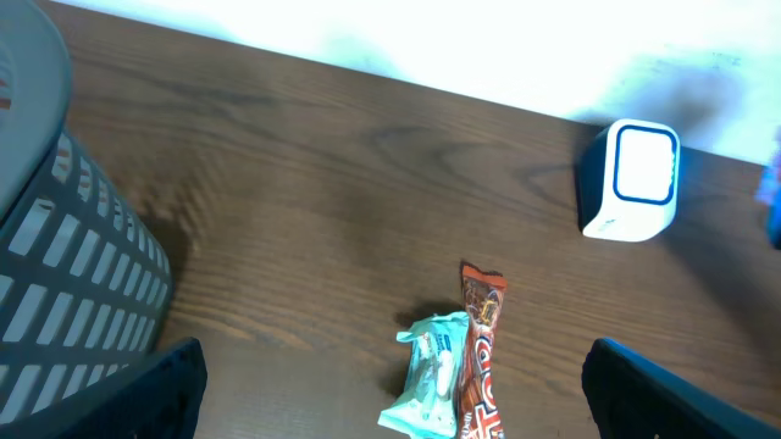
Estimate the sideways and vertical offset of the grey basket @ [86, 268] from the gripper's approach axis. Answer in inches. left 6.9; down 2.1
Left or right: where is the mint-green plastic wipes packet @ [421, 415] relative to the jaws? right
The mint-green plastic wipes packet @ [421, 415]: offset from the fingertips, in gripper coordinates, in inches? right 1.0; down 9.3; forward 6.5
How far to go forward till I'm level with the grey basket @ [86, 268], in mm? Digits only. 119
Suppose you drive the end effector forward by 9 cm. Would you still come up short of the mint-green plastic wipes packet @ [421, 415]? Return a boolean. true
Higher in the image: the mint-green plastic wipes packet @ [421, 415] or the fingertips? the fingertips
